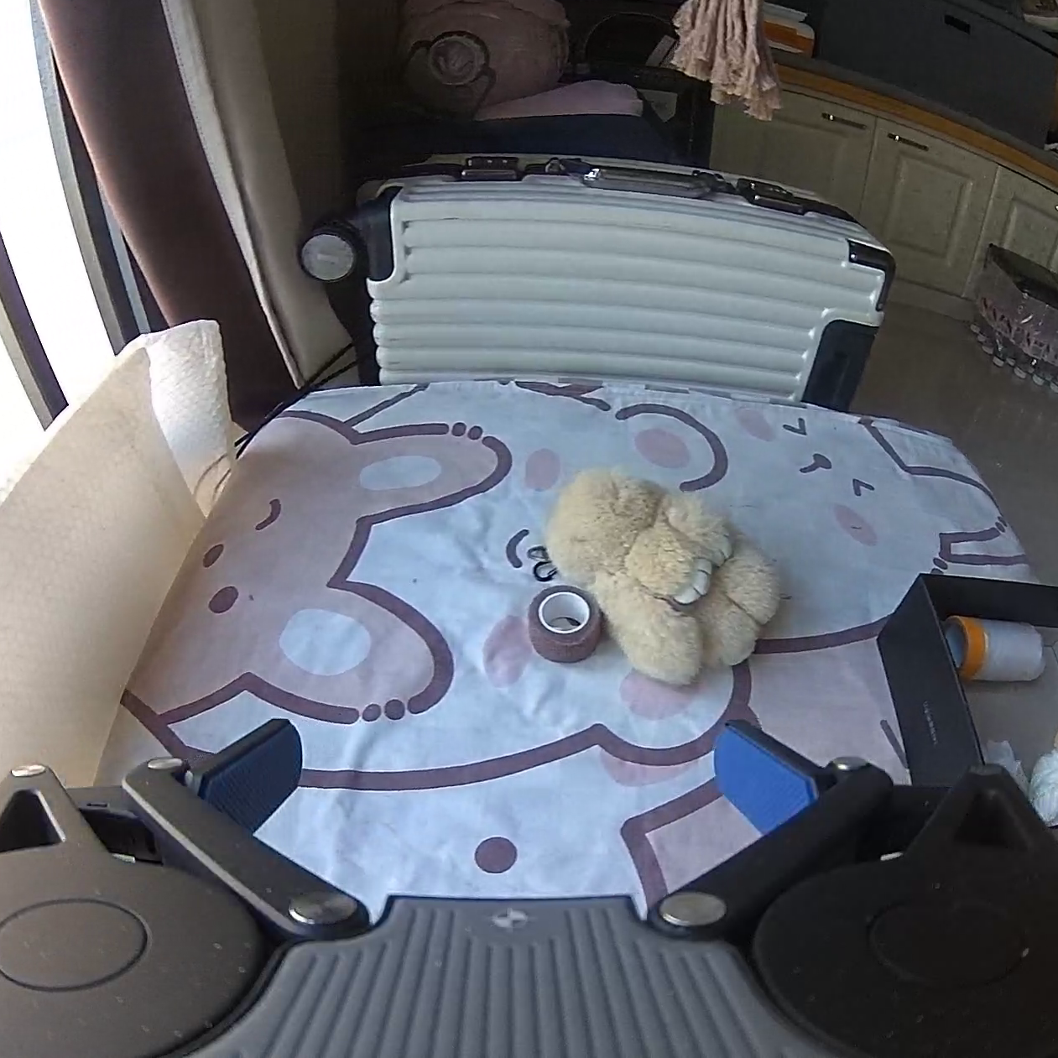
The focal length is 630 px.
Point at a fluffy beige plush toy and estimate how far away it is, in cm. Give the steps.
Position in the image: (684, 594)
Edge pixels: (570, 482), (746, 658)
Apparent span = √((746 - 570)² + (658 - 482)²) = 249 px
Actual span ≈ 14.8 cm
Distance from the camera = focal length × actual span / apparent span = 630 × 14.8 / 249 = 37.4 cm
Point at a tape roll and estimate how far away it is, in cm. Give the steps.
Position in the image: (562, 617)
Edge pixels: (560, 586), (568, 662)
Apparent span = √((568 - 560)² + (662 - 586)²) = 76 px
Actual span ≈ 4.6 cm
Distance from the camera = focal length × actual span / apparent span = 630 × 4.6 / 76 = 38.1 cm
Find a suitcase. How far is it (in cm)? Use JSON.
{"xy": [516, 268], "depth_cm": 47.9}
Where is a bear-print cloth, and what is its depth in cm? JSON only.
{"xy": [357, 582], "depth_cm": 41.8}
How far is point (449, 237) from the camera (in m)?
0.459
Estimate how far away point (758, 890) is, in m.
0.063
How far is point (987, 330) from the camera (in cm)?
106.0
